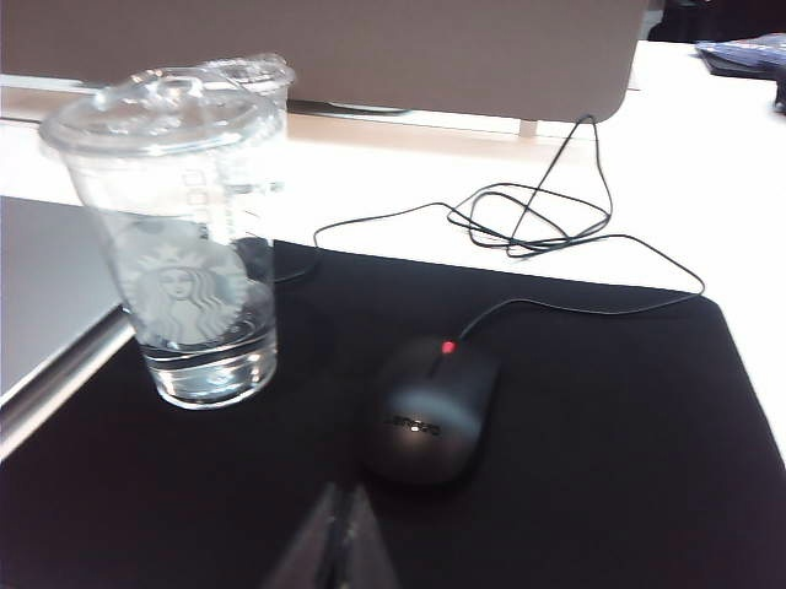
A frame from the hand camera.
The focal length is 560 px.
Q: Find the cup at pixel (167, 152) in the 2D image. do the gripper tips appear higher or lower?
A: lower
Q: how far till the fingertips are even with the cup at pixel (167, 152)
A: 14.1cm
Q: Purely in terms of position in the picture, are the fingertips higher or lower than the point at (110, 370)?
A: lower
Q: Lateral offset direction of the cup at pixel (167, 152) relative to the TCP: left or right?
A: left
